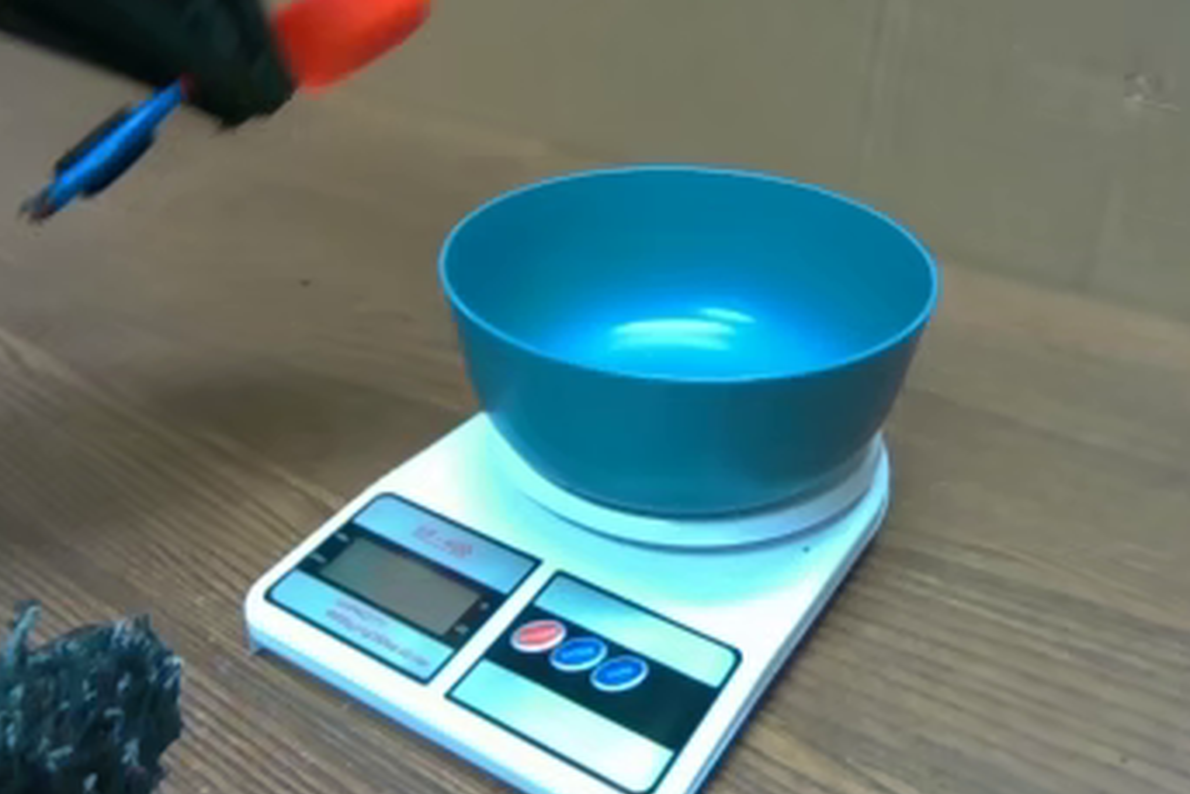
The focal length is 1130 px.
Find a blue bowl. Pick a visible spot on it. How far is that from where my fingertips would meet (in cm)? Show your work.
Where the fingertips would meet: pixel (724, 689), depth ≈ 9.5 cm
Blue bowl: pixel (692, 303), depth ≈ 46.1 cm
Ahead = object depth - fingertip depth = 46.1 - 9.5 = 36.6 cm
Right of the fingertips ≈ -1.4 cm
Down from the fingertips ≈ -2.4 cm
Straight-line distance = sqrt(ahead^2 + right^2 + down^2) = sqrt(36.6^2 + (-1.4)^2 + (-2.4)^2) = 36.7 cm
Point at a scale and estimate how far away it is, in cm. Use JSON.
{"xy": [570, 632], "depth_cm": 33.3}
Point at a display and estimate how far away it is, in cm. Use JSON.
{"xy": [376, 573], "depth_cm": 35.1}
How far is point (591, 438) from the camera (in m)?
0.329
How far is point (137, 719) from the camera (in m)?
0.089
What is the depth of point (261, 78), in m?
0.332
